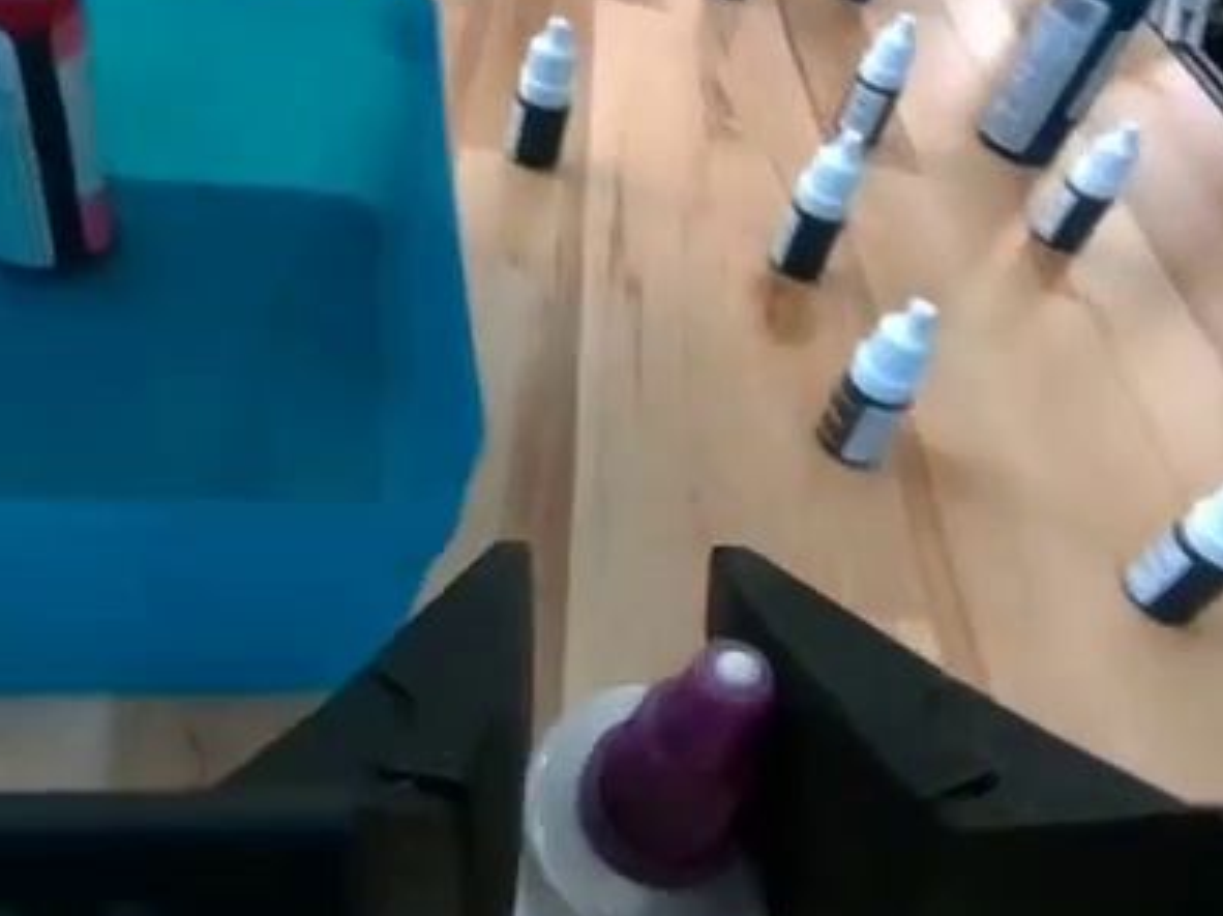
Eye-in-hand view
After spinning the image half a turn, is the teal rectangular box near (x=91, y=479) on the left-hand side?
no

To centre the teal rectangular box near (x=91, y=479) by trimming the frame, which side should I trim, left or right?
right

